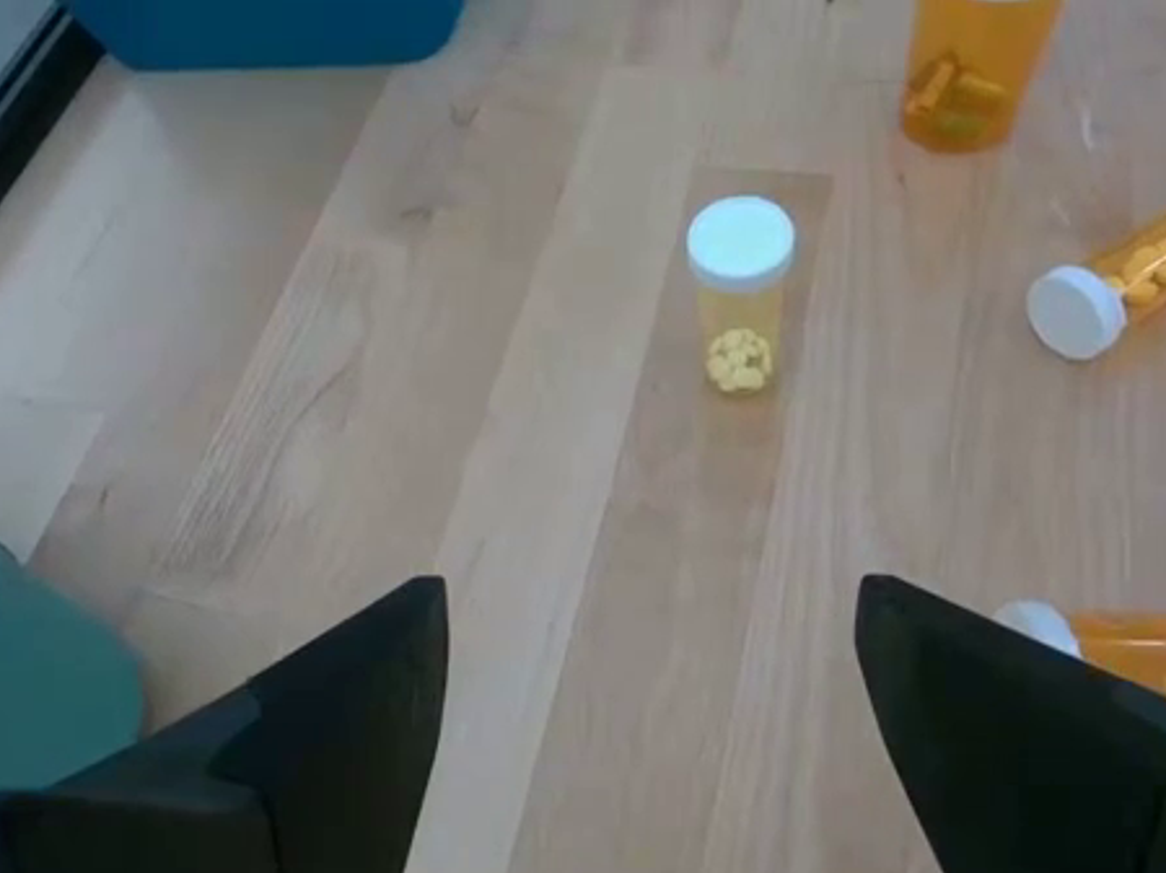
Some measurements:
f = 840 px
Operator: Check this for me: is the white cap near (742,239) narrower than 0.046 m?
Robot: yes
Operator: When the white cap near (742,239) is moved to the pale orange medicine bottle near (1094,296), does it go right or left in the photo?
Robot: right
